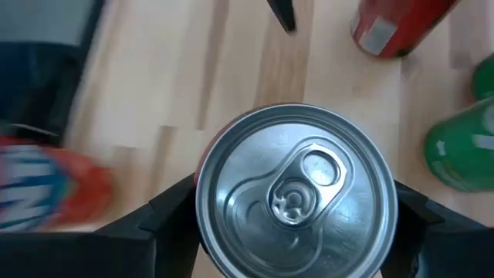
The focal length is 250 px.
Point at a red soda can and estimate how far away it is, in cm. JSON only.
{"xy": [55, 186], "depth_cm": 16.6}
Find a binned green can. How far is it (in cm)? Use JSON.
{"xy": [458, 147], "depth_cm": 17.3}
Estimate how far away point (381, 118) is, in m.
0.224
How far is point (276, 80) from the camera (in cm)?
24.2
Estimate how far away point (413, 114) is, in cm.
22.1
